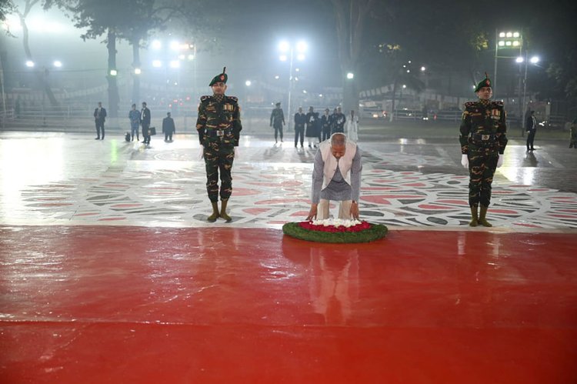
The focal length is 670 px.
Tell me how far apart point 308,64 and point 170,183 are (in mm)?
53405

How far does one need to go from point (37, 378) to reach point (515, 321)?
314cm

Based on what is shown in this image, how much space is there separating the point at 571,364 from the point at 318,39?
43.9 meters

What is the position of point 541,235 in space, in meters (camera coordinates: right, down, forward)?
(3.03, 0.52, 8.02)

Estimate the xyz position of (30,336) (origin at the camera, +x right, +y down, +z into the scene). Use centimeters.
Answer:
(-164, 92, 427)

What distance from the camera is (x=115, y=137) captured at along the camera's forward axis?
107 ft

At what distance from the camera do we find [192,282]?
564cm

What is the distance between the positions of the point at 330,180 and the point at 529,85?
50.2 metres

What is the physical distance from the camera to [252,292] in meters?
5.38

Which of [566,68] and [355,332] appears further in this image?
[566,68]

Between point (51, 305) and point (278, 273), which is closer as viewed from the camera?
point (51, 305)

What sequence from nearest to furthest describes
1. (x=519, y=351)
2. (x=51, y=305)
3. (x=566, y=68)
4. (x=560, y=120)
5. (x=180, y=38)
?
(x=519, y=351), (x=51, y=305), (x=566, y=68), (x=560, y=120), (x=180, y=38)

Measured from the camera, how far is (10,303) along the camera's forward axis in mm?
4969

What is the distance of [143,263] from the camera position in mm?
6324

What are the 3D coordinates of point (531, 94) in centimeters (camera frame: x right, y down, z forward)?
(2274, -916, 6300)

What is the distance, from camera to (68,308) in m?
4.82

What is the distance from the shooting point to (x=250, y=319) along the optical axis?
182 inches

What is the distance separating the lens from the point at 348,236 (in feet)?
23.9

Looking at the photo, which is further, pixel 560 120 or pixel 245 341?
pixel 560 120

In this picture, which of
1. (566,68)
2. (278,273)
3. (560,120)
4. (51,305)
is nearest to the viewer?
(51,305)

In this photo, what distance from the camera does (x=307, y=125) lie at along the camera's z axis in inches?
1016

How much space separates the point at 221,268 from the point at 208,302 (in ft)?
3.70

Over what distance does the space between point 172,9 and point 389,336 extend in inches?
2288
